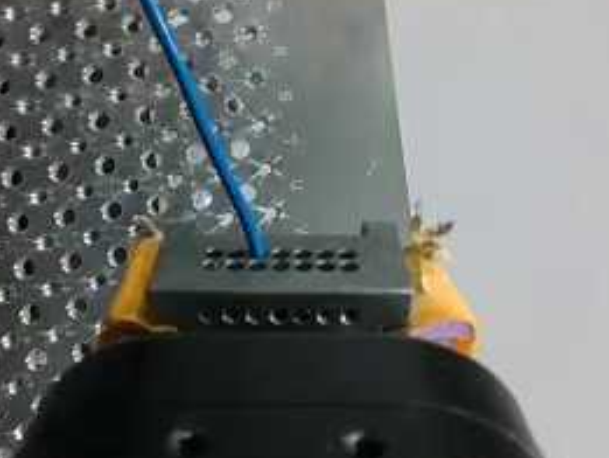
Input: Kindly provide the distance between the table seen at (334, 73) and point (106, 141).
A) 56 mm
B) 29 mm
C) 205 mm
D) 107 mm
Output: D) 107 mm
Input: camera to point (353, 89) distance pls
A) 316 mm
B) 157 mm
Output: A) 316 mm
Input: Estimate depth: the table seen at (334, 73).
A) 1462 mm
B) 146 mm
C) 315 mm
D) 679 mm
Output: C) 315 mm
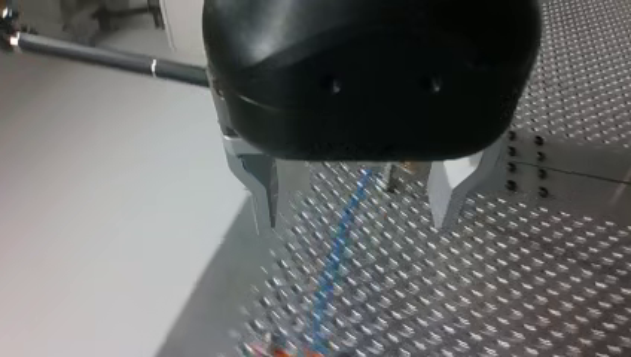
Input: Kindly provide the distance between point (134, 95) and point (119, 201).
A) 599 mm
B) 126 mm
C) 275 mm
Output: A) 599 mm
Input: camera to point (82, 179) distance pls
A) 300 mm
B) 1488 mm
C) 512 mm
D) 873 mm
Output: B) 1488 mm
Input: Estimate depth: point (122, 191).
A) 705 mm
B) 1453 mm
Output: B) 1453 mm
